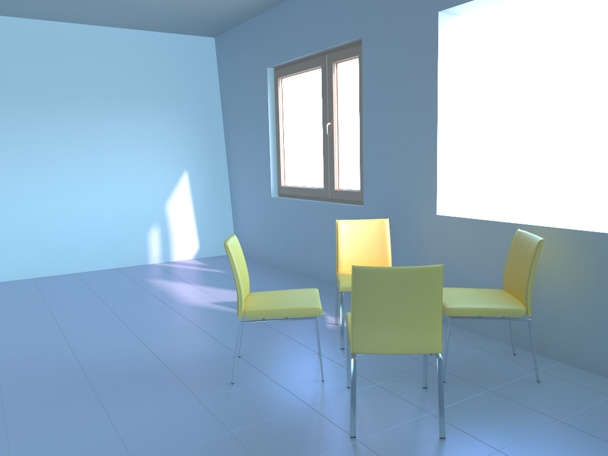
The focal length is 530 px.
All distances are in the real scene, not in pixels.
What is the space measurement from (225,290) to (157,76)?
2682 millimetres

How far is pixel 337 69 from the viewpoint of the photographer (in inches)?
171

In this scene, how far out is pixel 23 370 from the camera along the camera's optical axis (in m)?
2.86

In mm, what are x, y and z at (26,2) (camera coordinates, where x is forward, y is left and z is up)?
(4589, 2419, 1964)

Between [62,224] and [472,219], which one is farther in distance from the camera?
[62,224]

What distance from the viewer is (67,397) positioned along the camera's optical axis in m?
2.52

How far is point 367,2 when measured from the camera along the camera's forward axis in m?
3.80

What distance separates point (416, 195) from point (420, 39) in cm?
101

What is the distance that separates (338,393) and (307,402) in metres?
0.17

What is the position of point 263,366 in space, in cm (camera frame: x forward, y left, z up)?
(283, 22, -74)

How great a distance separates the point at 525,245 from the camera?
264cm

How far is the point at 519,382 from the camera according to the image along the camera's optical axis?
8.39 ft

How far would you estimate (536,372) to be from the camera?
8.35 ft

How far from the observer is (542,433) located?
6.86 ft

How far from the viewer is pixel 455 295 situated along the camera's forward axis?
272 centimetres

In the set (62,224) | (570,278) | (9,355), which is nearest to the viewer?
(570,278)

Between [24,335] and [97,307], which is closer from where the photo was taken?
[24,335]

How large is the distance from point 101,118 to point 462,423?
15.3 ft

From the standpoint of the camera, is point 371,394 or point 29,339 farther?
point 29,339

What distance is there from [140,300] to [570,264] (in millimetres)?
3116

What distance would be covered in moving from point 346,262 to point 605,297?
1450 millimetres

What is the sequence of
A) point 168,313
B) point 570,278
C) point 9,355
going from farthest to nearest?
point 168,313
point 9,355
point 570,278

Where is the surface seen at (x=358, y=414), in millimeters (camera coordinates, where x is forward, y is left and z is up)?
(2277, -238, -808)
